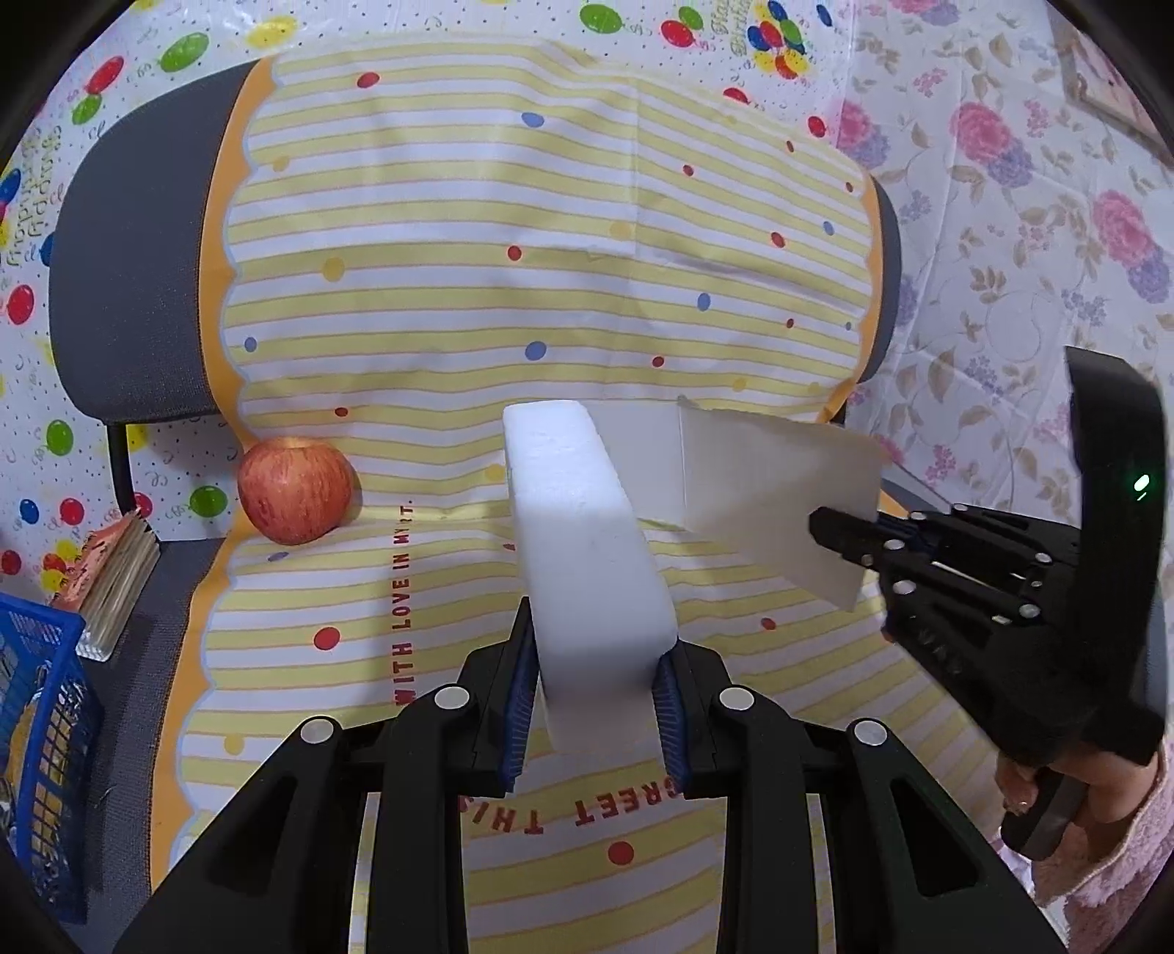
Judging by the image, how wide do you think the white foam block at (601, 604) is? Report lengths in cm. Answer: 3.0 cm
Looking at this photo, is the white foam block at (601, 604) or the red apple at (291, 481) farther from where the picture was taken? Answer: The red apple
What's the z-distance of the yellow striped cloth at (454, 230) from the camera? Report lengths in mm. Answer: 223 mm
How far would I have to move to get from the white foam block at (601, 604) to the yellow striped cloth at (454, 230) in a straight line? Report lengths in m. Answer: 0.237 m
